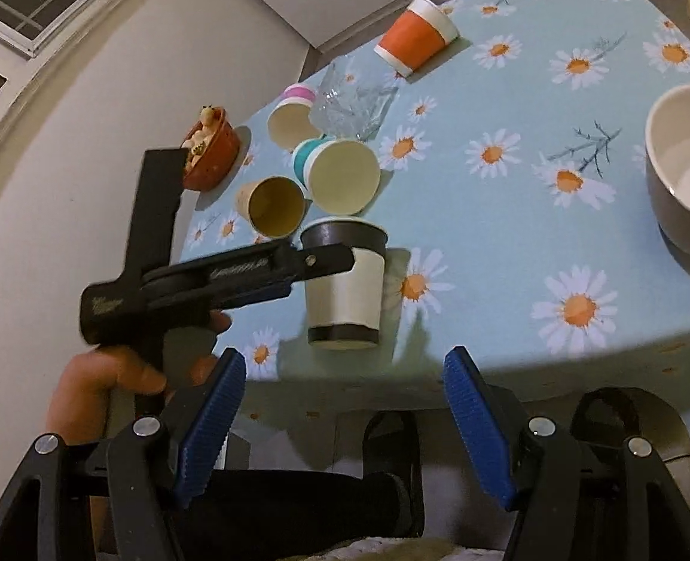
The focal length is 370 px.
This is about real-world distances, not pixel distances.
How far from the point at (396, 448) is the point at (388, 540)?
Answer: Approximately 0.206 m
Give the depth of the point at (82, 257) relative to the camera.
Answer: Approximately 0.683 m
How far back is the point at (249, 555) relative to the point at (531, 296), as seen by the camera?
Answer: Approximately 0.101 m
Which of these two is further from the camera: the point at (374, 311), the point at (388, 540)?
Answer: The point at (388, 540)
Tell me the distance from the viewpoint to the point at (396, 448).
Answer: Approximately 0.628 m
How much distance lies between the point at (106, 18) and the point at (531, 296), point to point?
Answer: Approximately 1.282 m
Along the viewing direction, how far away is the point at (106, 18)?
Answer: Approximately 0.729 m
